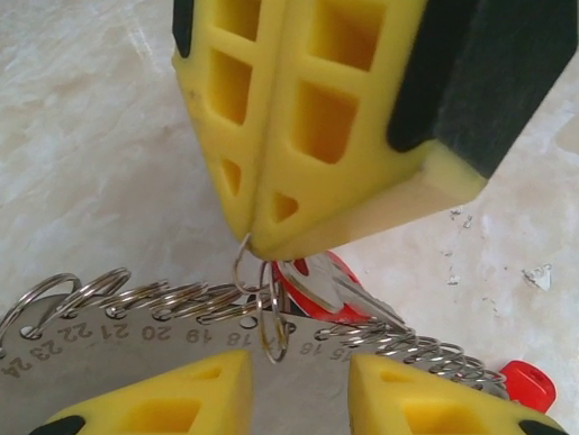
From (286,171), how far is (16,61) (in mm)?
486

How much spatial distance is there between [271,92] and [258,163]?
0.038ft

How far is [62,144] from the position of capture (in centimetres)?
34.8

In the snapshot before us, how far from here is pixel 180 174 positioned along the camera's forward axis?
1.012ft

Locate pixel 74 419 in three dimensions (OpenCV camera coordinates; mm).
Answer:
(-31, 30, 65)

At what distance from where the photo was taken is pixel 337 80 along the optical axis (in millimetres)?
57

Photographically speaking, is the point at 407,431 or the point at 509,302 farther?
the point at 509,302

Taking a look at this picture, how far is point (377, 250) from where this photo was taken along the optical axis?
0.815ft

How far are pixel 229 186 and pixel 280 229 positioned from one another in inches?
0.53

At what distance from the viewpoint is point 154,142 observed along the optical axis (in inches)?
13.14

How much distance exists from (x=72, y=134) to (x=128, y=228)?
4.85 inches

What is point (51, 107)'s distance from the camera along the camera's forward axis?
1.253 ft

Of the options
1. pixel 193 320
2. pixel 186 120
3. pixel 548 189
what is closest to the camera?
pixel 193 320

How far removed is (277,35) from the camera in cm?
6.2

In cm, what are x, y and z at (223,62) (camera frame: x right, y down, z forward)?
(-1.1, -2.6, 7.4)

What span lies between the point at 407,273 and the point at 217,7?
194mm

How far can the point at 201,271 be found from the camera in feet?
0.844

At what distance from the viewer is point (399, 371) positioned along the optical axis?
0.266 ft

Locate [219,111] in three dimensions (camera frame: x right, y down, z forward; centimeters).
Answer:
(-1.2, -1.8, 7.6)

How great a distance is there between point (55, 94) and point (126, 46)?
0.273 feet

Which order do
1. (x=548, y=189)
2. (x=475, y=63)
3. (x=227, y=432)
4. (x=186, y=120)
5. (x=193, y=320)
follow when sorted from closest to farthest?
(x=475, y=63), (x=227, y=432), (x=193, y=320), (x=548, y=189), (x=186, y=120)

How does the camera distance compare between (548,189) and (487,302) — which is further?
(548,189)
